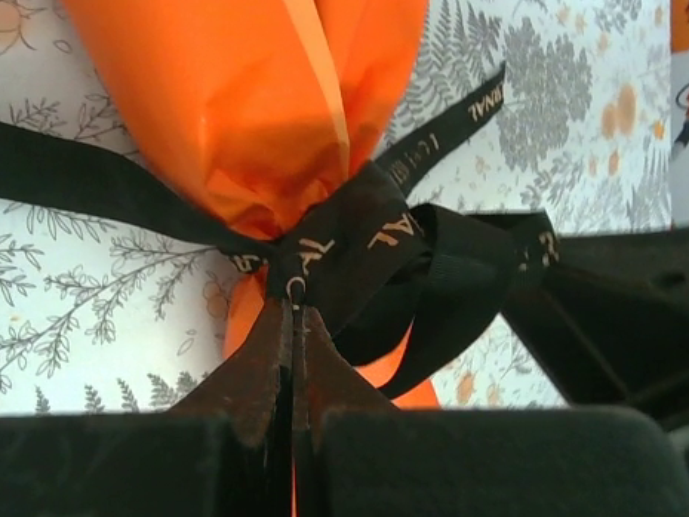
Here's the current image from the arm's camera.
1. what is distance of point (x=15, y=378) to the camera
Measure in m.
About 0.189 m.
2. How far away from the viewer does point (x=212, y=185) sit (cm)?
The camera is 18.7 cm from point (x=212, y=185).
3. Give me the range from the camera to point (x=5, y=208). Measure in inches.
Point (x=5, y=208) sits about 7.2 in away.
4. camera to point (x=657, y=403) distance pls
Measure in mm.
190 mm.
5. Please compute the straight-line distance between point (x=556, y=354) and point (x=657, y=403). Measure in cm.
Roughly 3.7 cm in a straight line.
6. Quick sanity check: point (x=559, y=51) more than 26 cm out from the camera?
yes
